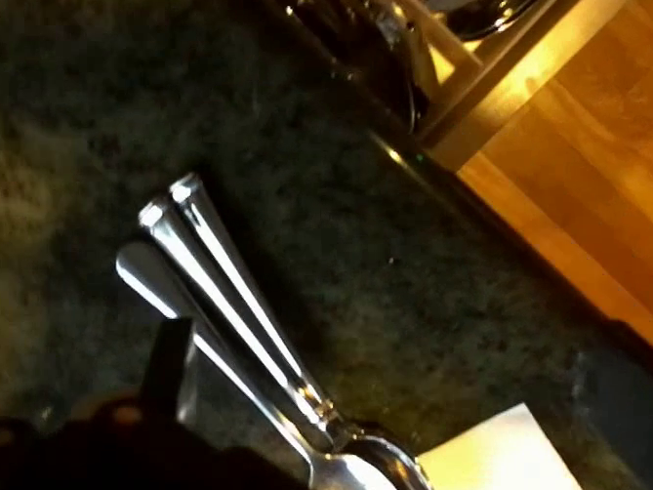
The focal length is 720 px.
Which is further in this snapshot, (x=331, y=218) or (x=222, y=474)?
(x=331, y=218)

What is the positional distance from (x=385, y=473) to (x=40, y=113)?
210 millimetres

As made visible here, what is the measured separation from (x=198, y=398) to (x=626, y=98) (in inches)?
40.02

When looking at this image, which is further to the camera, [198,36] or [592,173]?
[592,173]

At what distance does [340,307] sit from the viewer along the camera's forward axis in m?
0.30

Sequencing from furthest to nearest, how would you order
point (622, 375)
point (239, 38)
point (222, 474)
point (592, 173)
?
1. point (592, 173)
2. point (239, 38)
3. point (622, 375)
4. point (222, 474)

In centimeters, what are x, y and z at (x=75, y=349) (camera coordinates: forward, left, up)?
(30.9, 11.2, -4.7)

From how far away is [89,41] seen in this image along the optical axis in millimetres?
280

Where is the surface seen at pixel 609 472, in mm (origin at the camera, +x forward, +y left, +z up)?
(315, -118, -97)

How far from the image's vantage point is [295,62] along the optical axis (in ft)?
0.92

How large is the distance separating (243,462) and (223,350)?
0.21m

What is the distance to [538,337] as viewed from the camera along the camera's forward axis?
0.988 feet

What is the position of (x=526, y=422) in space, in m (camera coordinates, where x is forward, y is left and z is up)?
(0.309, -0.083, -0.074)

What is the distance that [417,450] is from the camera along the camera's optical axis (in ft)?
1.03

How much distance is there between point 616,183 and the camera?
1.18 m

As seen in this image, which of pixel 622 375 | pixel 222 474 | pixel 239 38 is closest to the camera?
pixel 222 474

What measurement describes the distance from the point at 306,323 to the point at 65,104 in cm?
13.5

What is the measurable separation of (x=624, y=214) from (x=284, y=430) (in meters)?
1.01

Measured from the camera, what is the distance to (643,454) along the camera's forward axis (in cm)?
13.9

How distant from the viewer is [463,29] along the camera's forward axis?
38.3cm

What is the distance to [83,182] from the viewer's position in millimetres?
292

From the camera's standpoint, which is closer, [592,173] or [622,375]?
[622,375]

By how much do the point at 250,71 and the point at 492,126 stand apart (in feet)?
0.47
